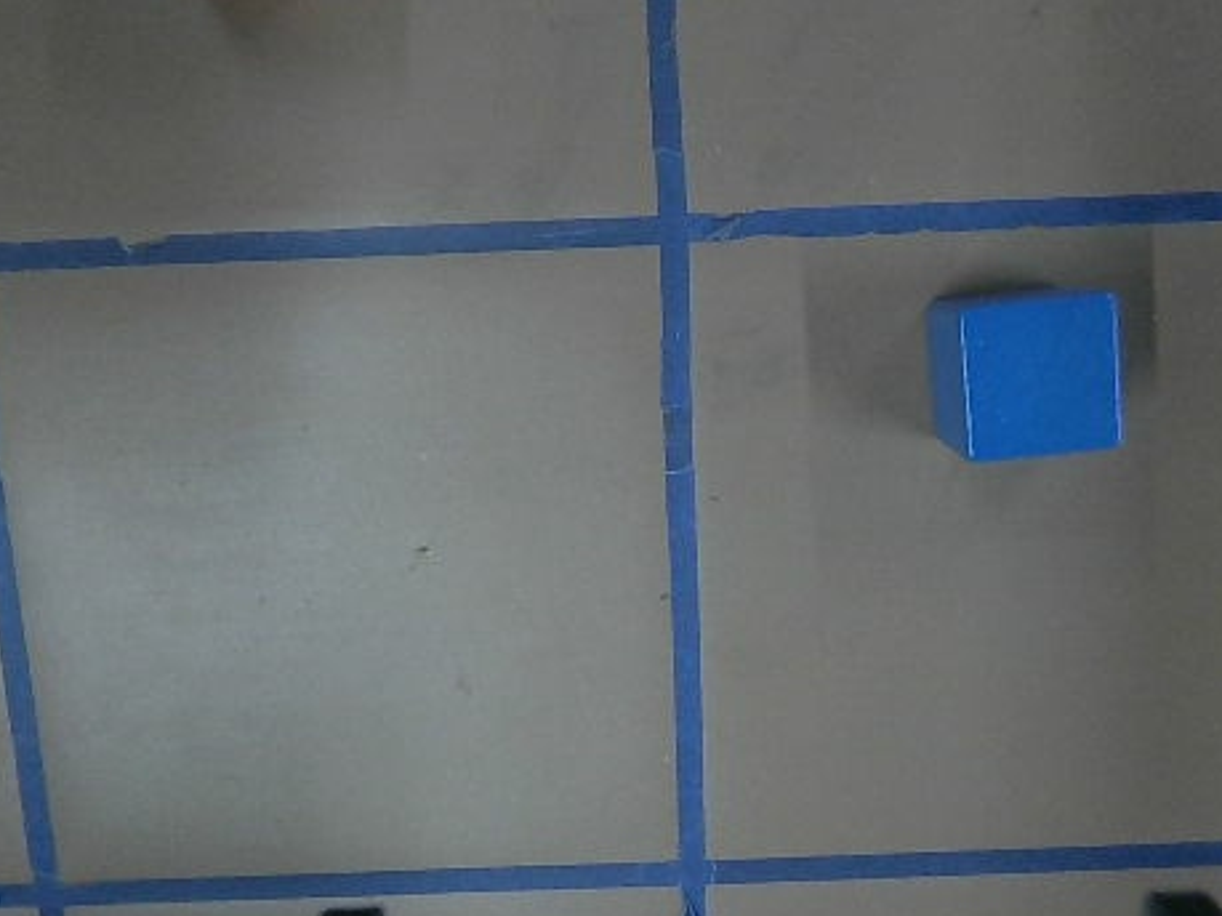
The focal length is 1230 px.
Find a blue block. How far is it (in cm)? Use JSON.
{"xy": [1023, 360], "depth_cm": 38.4}
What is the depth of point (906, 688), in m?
0.455
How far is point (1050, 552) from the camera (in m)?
0.445
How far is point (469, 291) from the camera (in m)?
0.428
